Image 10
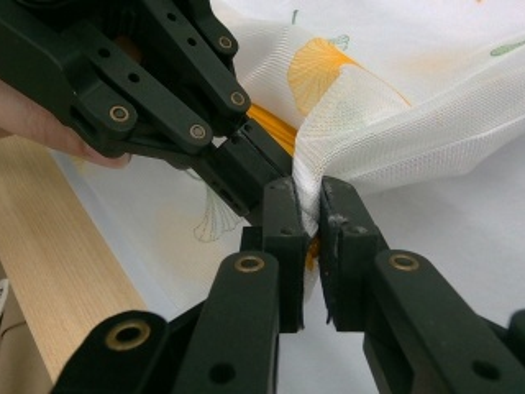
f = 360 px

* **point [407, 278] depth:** 2.5 in
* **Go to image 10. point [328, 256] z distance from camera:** 3.2 in
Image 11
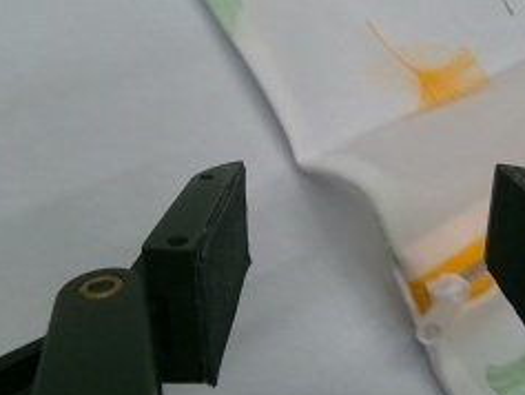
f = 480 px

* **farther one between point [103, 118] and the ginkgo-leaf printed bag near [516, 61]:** the ginkgo-leaf printed bag near [516, 61]
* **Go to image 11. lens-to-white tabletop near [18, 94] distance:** 6.7 in
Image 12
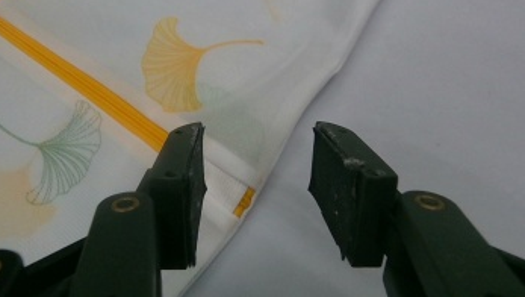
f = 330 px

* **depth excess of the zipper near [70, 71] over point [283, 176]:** 1.3 in
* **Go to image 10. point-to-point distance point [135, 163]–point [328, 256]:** 6.9 in
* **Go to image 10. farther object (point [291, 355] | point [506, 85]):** point [291, 355]
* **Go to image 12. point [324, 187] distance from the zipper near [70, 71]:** 6.3 in
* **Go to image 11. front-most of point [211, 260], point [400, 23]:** point [211, 260]
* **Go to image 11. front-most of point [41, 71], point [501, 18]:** point [41, 71]
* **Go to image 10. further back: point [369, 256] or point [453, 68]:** point [453, 68]
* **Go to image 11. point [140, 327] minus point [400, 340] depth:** -3.5 in
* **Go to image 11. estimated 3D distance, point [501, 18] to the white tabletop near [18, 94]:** 8.2 in
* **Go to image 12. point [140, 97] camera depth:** 6.5 in
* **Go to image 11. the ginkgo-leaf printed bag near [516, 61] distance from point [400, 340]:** 5.6 in
